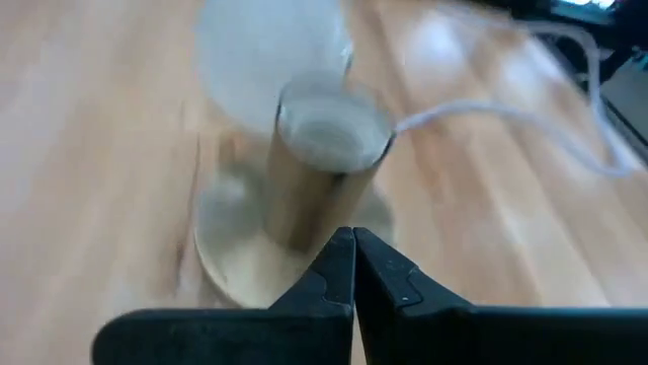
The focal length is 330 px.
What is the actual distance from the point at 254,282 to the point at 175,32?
200 millimetres

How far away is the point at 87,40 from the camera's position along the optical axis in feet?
0.687

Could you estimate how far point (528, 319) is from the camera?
0.035 metres

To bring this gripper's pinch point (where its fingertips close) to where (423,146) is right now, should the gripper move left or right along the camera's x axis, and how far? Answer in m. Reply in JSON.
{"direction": "right", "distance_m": 0.058}

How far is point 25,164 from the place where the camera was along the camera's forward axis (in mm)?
149

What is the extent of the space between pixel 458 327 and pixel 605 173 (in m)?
0.319

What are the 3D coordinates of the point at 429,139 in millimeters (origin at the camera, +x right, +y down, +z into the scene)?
(75, -34, 238)

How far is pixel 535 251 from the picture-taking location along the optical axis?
0.193 metres

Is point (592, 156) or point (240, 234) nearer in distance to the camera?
point (240, 234)

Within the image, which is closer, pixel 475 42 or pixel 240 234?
pixel 240 234

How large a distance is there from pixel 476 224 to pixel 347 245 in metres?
0.137

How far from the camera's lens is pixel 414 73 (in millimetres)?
289

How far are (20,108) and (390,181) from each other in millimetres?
201

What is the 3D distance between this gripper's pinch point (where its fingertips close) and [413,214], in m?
0.088

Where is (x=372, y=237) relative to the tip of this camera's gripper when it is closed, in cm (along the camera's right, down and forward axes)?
(0.3, -0.4, -1.6)

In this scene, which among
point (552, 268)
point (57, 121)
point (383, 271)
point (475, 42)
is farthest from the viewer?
point (475, 42)

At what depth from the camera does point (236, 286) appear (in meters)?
0.131

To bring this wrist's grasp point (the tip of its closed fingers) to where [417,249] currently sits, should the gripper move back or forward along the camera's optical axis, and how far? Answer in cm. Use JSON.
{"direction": "forward", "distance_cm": 6.4}

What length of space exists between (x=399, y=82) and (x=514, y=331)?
0.860 feet

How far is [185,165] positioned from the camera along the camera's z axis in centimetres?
17.2

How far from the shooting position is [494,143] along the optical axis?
0.256 metres

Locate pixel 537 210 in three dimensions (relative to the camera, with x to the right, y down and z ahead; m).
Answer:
(0.141, 0.016, 0.218)

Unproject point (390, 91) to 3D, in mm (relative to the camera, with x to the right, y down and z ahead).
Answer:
(51, -75, 262)

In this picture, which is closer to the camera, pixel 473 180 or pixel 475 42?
pixel 473 180

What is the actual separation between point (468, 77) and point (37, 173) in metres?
0.327

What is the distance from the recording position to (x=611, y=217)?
235mm

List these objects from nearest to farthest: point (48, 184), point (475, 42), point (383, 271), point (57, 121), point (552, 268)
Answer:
point (383, 271), point (48, 184), point (57, 121), point (552, 268), point (475, 42)
